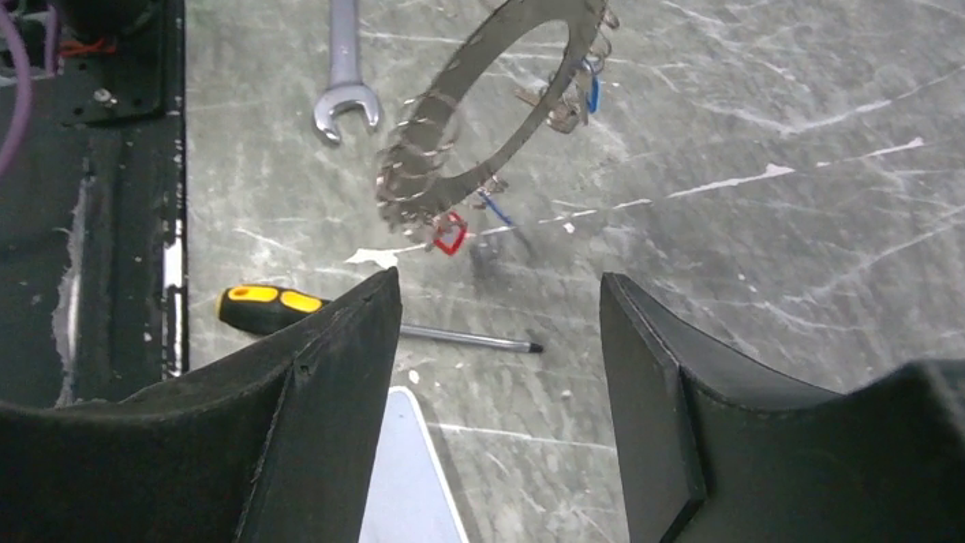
[request] Is the gripper going to be short of the screwdriver at pixel (258,307) even after moving 20cm in the direction it points? Format: JSON
[reply] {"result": false}
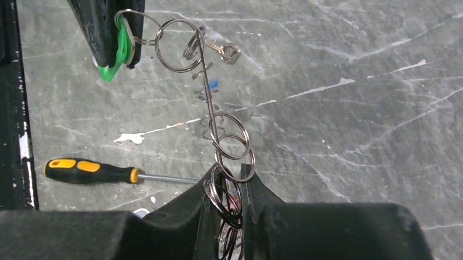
[request] Is the gripper going to be short of the screwdriver at pixel (70,170) even after moving 4cm in the direction it points? Format: JSON
[reply] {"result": true}
